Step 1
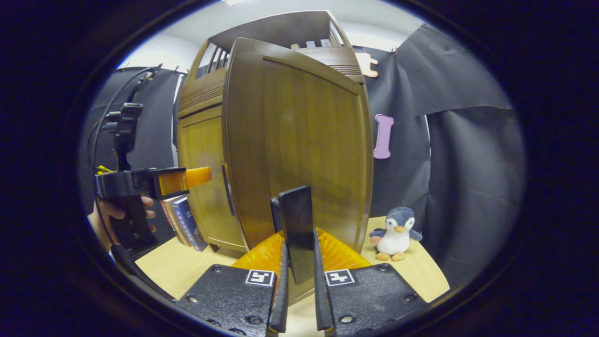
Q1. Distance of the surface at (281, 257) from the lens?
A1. The z-distance from the camera to the surface at (281, 257) is 3.2 in.

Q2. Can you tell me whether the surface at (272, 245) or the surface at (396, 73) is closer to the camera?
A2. The surface at (272, 245) and the surface at (396, 73) differ in depth, and the closer of them is the surface at (272, 245).

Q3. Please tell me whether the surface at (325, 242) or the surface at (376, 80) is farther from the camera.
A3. Of the pair the surface at (325, 242) and the surface at (376, 80), the one farther out is the surface at (376, 80).

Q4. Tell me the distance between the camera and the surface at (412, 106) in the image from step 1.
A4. Looking through the camera, the surface at (412, 106) in the image from step 1 is about 25.7 in away.

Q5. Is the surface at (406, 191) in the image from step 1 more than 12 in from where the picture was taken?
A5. Yes.

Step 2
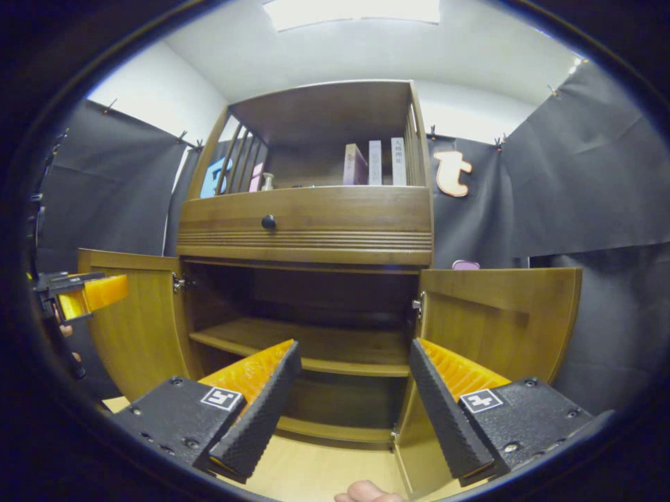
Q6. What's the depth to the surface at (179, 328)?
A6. The camera is separated from the surface at (179, 328) by 15.4 in.

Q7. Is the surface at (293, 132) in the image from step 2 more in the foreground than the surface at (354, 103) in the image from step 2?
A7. No.

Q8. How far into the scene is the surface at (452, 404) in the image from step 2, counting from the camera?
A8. The distance from the camera to the surface at (452, 404) in the image from step 2 is 2.3 in.

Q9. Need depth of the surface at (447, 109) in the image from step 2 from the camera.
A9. The surface at (447, 109) in the image from step 2 has a depth from the camera of 39.3 in.

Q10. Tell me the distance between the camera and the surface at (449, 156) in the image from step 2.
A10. The distance from the camera to the surface at (449, 156) in the image from step 2 is 34.1 in.

